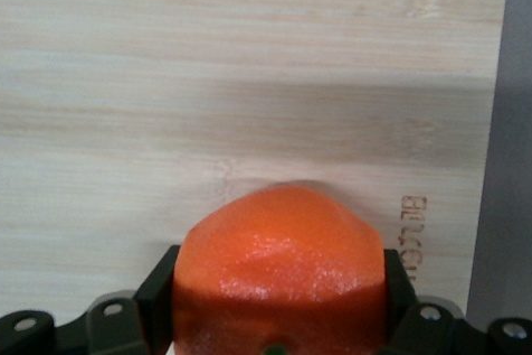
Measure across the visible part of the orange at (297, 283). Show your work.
Physical span ≈ 6.4 cm
Edges: (173, 283), (386, 283)
Span in the image = 386 − 173 = 213 px
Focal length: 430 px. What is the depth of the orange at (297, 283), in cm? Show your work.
Distance from the camera = focal length × physical span ÷ span in the image = 430 × 6.4 ÷ 213 = 12.9 cm
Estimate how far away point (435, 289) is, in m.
0.180
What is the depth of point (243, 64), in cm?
16.4
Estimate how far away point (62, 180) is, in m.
0.170
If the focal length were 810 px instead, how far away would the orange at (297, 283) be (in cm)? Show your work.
Distance from the camera = focal length × physical span ÷ span in the image = 810 × 6.4 ÷ 213 = 24.3 cm
